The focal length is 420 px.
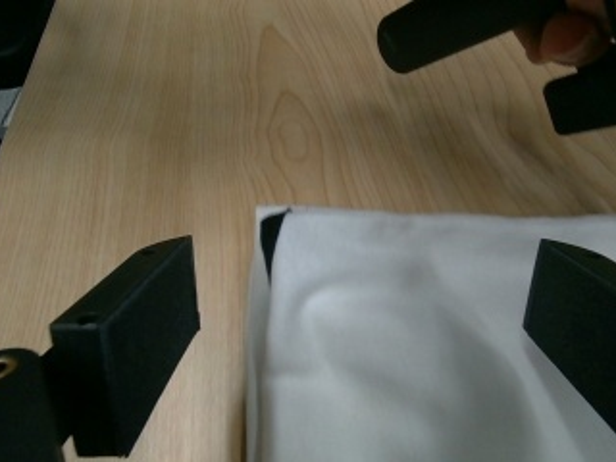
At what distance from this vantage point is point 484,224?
14.8cm

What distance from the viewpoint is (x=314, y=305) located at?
134mm

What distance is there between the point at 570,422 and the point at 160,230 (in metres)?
0.142

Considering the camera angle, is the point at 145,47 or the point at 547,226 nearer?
the point at 547,226

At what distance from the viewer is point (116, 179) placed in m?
0.170

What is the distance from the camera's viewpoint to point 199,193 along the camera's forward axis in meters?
0.165

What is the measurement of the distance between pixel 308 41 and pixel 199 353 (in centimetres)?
16.9

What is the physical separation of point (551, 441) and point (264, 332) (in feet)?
0.282

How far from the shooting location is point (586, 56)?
0.113m

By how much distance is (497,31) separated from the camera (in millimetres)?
128

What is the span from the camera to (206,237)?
15.3 cm

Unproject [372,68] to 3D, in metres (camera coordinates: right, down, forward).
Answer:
(0.032, -0.081, 0.207)

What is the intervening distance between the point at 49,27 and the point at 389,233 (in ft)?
0.733

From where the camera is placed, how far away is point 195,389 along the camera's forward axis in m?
0.123

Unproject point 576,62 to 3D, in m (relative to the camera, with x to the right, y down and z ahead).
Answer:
(0.077, -0.048, 0.116)

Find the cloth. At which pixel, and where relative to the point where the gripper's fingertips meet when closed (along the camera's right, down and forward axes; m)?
(416,326), offset (0.021, 0.023, 0.016)

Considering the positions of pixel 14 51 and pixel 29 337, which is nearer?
pixel 29 337

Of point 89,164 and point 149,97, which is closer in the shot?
point 89,164
